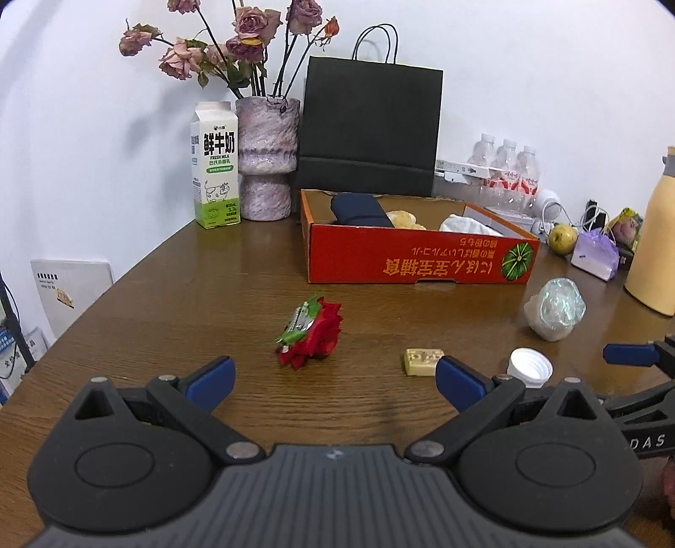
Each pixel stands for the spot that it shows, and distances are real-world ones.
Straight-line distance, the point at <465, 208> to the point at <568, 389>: 57.2 cm.
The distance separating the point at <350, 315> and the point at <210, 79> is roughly 62.2 cm.
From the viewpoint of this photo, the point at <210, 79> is 56.1 cm away.
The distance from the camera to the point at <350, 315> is 31.2 cm.
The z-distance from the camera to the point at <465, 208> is 58.5 cm.
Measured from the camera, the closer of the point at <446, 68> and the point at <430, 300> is the point at <430, 300>.
